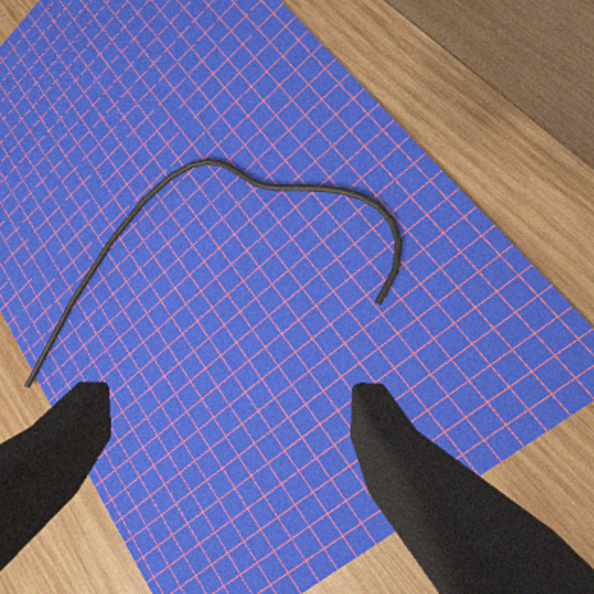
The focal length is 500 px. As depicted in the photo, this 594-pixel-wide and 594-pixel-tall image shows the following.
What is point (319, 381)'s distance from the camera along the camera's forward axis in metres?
0.303

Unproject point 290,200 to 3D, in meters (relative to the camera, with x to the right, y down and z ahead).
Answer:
(-0.004, -0.060, 0.308)

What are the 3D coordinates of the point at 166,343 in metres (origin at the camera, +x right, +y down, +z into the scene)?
(-0.087, 0.030, 0.333)

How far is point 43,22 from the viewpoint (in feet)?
1.207

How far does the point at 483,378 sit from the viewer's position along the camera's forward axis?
277mm

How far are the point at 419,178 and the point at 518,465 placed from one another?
0.159 m

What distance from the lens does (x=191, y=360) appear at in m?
0.328

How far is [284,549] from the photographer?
1.014ft

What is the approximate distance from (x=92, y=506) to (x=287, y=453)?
0.151 m

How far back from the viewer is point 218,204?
32.3cm

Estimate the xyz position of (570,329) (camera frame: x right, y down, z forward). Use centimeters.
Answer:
(13.7, 1.6, 26.5)

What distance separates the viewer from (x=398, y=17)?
0.291 meters

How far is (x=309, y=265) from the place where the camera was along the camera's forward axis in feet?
0.999

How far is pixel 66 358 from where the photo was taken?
1.173ft

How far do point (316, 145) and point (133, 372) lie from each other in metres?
0.193
